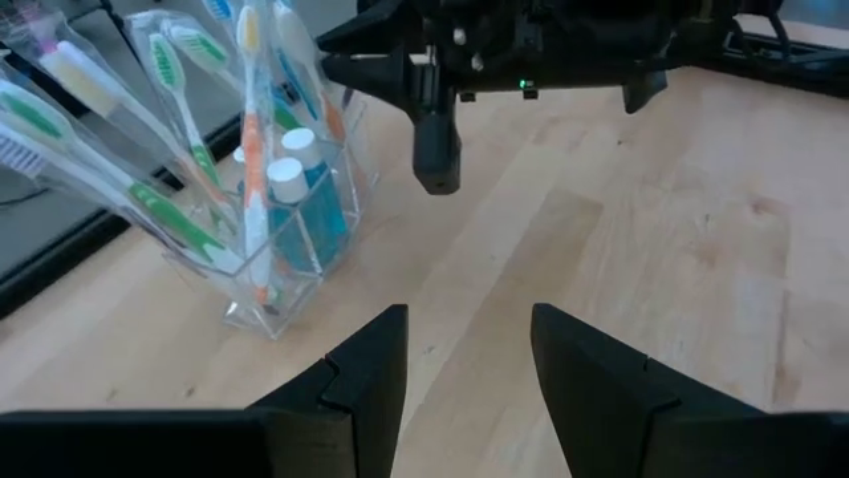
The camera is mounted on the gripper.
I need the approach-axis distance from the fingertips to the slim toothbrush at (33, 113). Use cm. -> 10.0cm
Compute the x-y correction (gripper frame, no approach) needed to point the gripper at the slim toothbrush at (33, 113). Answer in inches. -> Left: 7.3in; up: 1.8in
